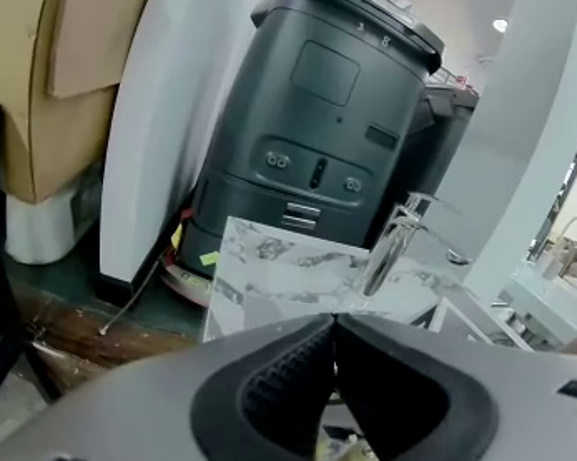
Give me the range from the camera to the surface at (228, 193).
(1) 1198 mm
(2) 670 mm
2
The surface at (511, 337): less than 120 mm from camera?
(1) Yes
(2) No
2
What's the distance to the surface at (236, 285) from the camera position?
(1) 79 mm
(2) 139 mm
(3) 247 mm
3
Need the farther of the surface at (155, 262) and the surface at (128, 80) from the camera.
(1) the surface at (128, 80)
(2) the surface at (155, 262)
2
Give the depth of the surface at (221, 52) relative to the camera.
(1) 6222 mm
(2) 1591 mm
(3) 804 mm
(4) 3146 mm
3
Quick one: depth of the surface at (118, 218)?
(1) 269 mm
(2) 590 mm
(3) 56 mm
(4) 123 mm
2
